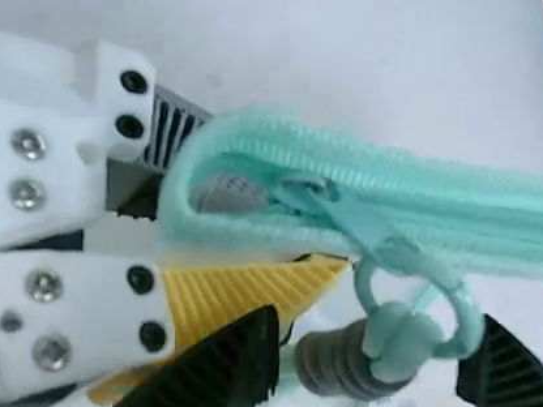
<question>Is the spot at (512,364) nearer to the point the photo was taken from than the spot at (542,112)?
A: No
B: Yes</question>
<answer>B</answer>
<question>Depth check: is the spot at (432,77) in front of the spot at (196,385) from the camera's point of view?
A: No
B: Yes</question>
<answer>A</answer>
<question>Depth reading at the spot at (475,345)?
A: 45 millimeters
B: 71 millimeters
C: 112 millimeters
D: 177 millimeters</question>
<answer>C</answer>
<question>Tell me if the spot at (520,102) is nearer to the camera than 240 millimeters.
A: No
B: Yes</question>
<answer>A</answer>
<question>From the spot at (214,363), how far is the spot at (542,112)?
A: 906 millimeters
B: 417 millimeters</question>
<answer>B</answer>
<question>I'd like the distance from the camera to the spot at (214,363).
A: 58 millimeters
B: 112 millimeters</question>
<answer>B</answer>
